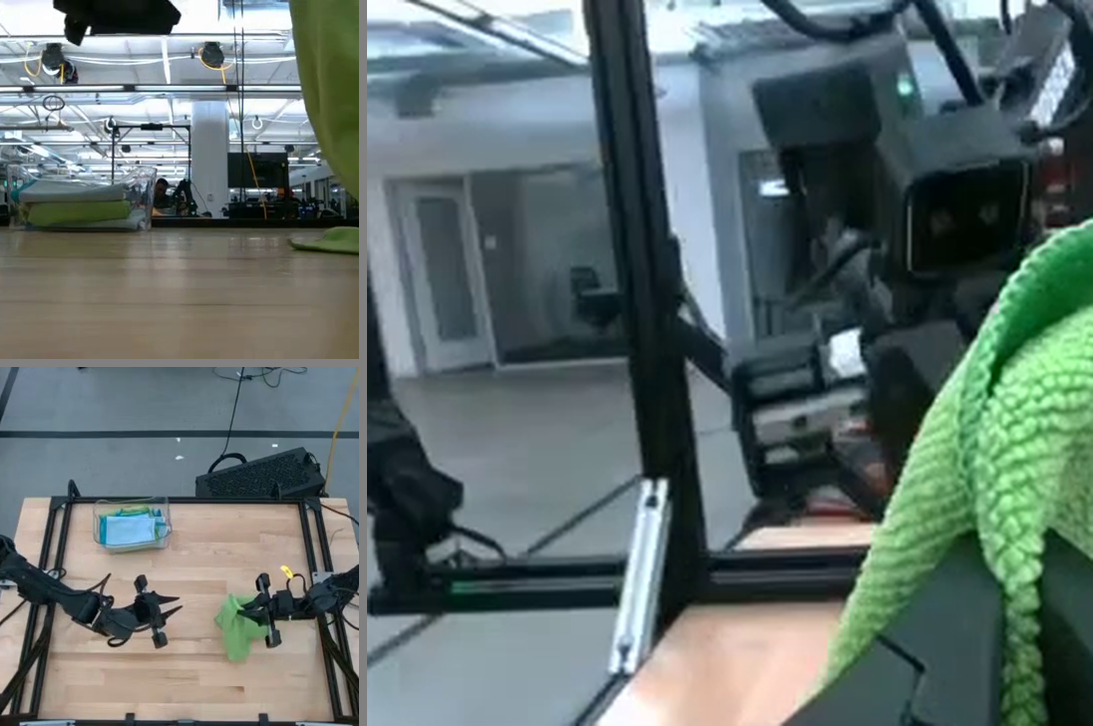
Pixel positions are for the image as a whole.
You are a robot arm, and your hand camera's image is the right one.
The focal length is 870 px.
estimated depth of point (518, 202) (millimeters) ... 5113
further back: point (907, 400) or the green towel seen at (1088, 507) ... point (907, 400)
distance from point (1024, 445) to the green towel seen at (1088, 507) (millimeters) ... 17
